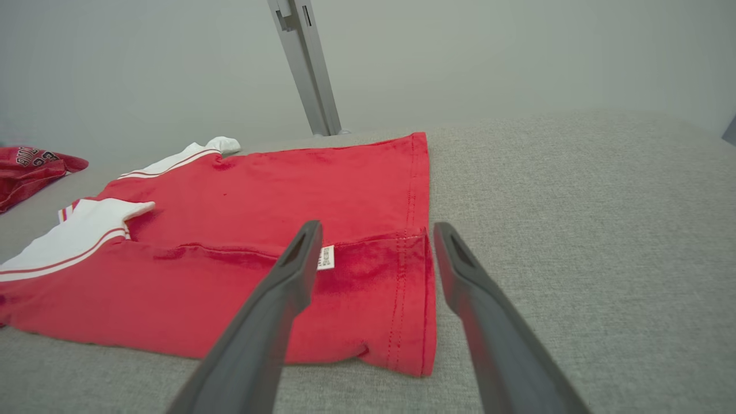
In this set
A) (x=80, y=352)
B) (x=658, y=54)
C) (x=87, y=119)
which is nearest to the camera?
(x=80, y=352)

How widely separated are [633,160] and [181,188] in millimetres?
469

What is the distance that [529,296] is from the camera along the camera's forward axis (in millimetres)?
169

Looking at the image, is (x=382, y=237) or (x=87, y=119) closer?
(x=382, y=237)

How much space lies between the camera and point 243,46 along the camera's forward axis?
1.948 ft

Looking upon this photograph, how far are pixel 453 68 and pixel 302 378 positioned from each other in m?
0.625

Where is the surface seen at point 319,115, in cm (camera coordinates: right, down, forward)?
(-11.4, -21.8, 68.8)

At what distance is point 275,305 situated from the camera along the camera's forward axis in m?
0.072

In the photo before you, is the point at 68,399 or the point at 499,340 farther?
the point at 68,399

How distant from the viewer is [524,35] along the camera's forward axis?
547 mm

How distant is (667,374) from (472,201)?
151mm

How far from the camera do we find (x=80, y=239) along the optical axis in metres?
0.270

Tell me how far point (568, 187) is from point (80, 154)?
1.176 meters

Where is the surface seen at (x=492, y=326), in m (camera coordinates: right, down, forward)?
(0.030, 0.028, 0.066)

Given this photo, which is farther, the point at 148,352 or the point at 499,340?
the point at 148,352

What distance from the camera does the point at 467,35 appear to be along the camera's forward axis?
21.82 inches

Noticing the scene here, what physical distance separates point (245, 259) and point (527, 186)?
240 mm

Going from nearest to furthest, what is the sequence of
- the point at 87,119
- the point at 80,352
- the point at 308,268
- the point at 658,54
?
the point at 308,268
the point at 80,352
the point at 658,54
the point at 87,119

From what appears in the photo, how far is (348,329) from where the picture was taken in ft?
0.548

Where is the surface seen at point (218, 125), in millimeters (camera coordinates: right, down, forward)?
(-377, -205, 717)

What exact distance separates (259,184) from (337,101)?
421mm

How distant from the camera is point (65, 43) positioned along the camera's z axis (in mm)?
606

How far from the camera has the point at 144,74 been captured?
2.114 ft
